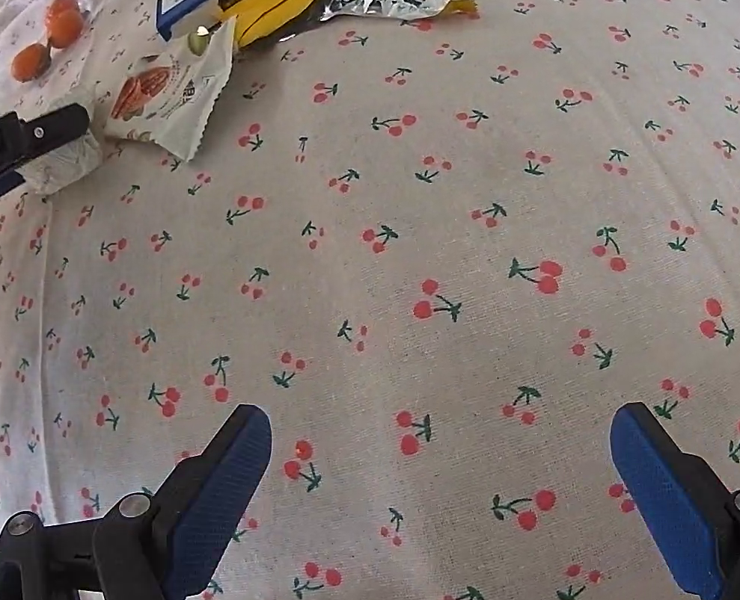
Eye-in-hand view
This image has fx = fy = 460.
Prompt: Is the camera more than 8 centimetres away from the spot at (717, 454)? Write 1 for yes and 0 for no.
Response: 1

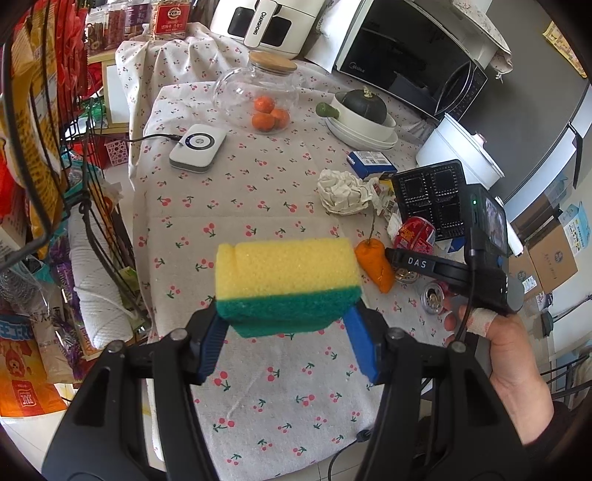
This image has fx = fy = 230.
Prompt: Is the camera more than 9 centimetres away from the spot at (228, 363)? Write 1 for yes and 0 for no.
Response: 1

